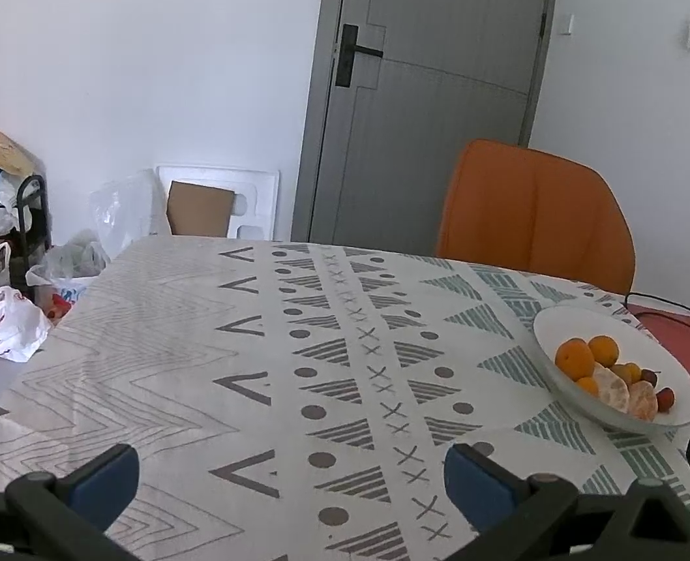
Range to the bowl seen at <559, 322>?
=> 496 mm.
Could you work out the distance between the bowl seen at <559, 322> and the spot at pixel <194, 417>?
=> 389 mm.
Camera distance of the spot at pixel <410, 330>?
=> 465 mm.
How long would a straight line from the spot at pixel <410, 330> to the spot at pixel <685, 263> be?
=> 992 mm.
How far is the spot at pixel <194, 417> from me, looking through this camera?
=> 317 mm.
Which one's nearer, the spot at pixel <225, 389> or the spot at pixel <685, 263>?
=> The spot at pixel <225, 389>.
